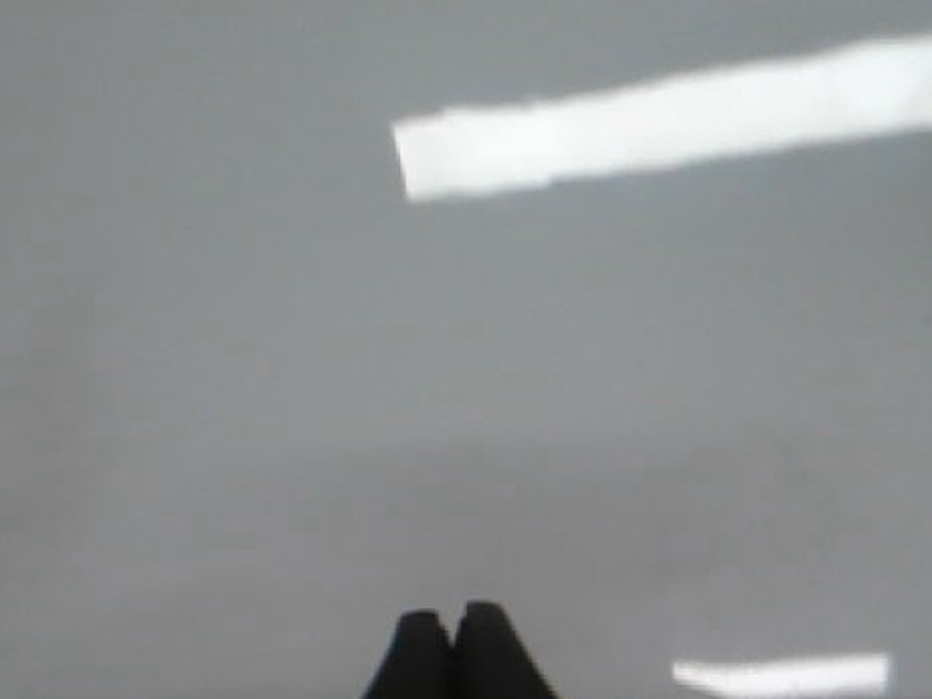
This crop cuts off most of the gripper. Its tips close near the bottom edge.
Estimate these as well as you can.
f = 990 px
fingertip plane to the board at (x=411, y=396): 12 cm
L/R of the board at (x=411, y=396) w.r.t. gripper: Left
